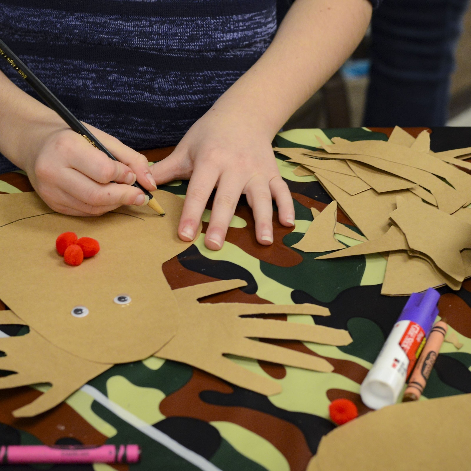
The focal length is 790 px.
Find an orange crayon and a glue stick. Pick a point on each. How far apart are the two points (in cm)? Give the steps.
Orange crayon: pixel (425, 362), depth ≈ 43.8 cm
Glue stick: pixel (400, 350), depth ≈ 43.5 cm
Difference across the image ≈ 1.6 cm
Depth difference = 43.8 − 43.5 = 0.3 cm
Distance = √(difference across the image² + depth difference²) = √(1.6² + 0.3²) = 1.6 cm
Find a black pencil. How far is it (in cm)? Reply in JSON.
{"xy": [56, 104], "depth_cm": 55.2}
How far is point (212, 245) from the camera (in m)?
0.530
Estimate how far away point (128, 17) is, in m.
0.648
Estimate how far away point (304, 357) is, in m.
0.442
